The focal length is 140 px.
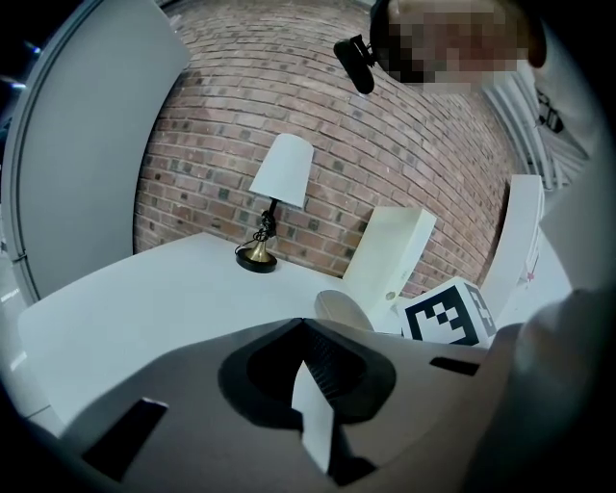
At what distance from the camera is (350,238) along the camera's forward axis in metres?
0.570

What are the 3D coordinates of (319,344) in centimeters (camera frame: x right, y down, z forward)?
(0.8, 6.2, 8.1)

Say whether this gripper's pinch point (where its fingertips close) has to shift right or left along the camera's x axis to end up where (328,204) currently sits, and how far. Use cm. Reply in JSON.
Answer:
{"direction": "right", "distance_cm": 7.8}

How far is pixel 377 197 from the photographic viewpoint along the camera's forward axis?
53.2 cm

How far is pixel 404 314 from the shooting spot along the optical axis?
11.6cm

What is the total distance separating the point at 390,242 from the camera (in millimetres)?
386

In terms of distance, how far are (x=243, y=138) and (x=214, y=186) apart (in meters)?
0.218

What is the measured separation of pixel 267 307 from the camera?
0.291 metres

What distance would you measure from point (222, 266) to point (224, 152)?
0.433 metres

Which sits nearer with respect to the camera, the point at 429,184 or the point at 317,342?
the point at 317,342

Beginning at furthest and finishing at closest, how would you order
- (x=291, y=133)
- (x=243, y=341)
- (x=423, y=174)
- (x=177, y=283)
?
1. (x=423, y=174)
2. (x=291, y=133)
3. (x=177, y=283)
4. (x=243, y=341)

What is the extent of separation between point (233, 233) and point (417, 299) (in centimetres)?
59.2

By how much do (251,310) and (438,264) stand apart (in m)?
0.914

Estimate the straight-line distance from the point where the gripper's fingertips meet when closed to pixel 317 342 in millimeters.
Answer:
28

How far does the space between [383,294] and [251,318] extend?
0.322m

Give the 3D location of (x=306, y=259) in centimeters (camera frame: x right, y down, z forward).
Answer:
(0.2, 5.4, 58.4)

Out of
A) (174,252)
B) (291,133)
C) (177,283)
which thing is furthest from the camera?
(291,133)

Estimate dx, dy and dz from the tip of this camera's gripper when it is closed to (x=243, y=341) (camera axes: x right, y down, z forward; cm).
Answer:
(-4.2, -0.2, -4.3)

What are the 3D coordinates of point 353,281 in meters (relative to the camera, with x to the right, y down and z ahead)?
(0.176, 0.131, 0.512)

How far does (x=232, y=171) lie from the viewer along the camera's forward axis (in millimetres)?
481

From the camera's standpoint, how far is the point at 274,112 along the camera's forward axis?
1.400 feet

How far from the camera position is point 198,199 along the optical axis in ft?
1.638

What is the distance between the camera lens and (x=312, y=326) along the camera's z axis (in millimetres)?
90

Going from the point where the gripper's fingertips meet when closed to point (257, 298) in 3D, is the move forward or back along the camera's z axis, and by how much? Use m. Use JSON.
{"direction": "forward", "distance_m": 0.197}

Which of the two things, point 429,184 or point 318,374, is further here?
point 429,184

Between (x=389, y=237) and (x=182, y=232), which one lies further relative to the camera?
(x=182, y=232)

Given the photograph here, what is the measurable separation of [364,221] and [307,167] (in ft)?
1.035
